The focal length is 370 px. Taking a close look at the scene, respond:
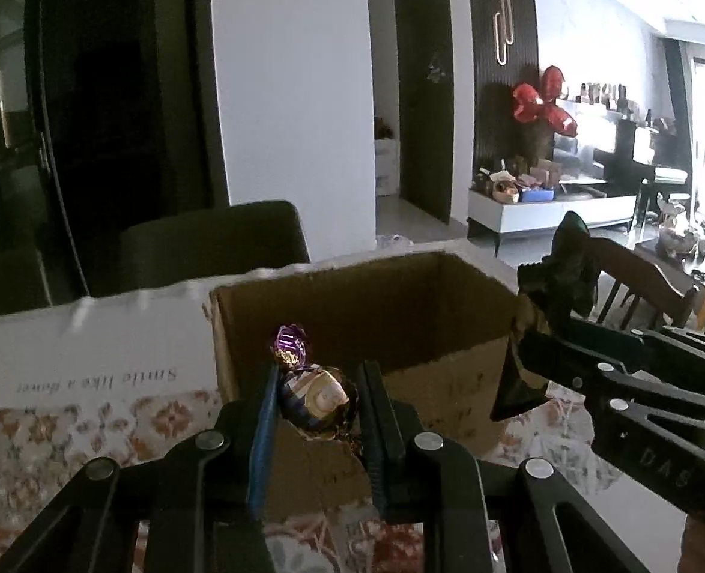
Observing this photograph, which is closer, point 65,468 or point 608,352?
point 608,352

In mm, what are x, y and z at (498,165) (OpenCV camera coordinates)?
(1079, -867, 2442)

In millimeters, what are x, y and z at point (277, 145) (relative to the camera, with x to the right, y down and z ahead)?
(-270, -521, 1276)

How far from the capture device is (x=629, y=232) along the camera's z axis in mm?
2923

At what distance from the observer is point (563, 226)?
69.8 centimetres

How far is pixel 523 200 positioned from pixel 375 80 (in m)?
2.224

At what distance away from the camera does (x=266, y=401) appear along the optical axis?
0.096 m

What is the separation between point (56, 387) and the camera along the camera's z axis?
1.199 feet

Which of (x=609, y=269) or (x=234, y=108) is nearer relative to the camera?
(x=609, y=269)

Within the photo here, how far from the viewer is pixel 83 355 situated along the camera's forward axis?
0.430 m

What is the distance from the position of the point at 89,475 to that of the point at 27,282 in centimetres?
76.0

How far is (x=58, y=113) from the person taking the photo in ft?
3.256

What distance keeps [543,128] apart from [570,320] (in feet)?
9.086

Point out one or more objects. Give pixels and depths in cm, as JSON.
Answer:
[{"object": "cardboard box", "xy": [371, 327], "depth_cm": 36.9}]

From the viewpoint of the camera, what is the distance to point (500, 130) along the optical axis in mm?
2379

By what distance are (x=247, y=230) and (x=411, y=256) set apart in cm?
42.0

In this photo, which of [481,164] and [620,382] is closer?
[620,382]

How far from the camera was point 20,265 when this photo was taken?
52.2 centimetres
